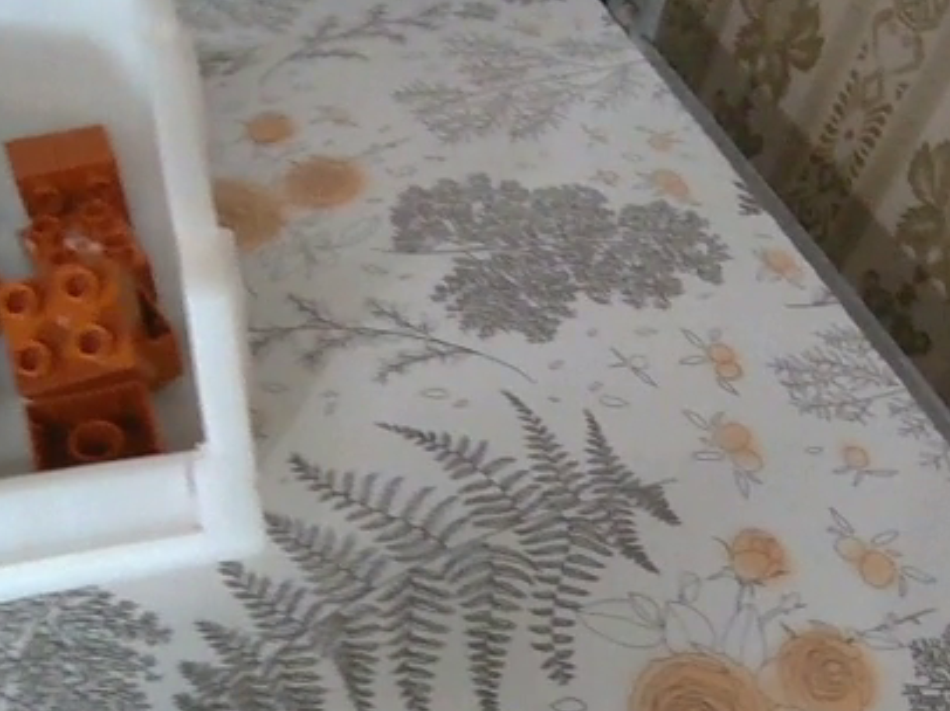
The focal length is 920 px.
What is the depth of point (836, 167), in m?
0.421
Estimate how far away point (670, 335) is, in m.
0.331
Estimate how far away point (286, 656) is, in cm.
24.2
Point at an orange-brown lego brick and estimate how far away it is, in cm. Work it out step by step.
Position in the image: (62, 167)
Edge pixels: (17, 185), (116, 168)
Size in pixels = √((116 - 17)² + (185 - 168)²) = 100 px
Physical size ≈ 3.0 cm
Distance from the camera = focal length · physical size / size in pixels = 920 · 3.0 / 100 = 27.6 cm
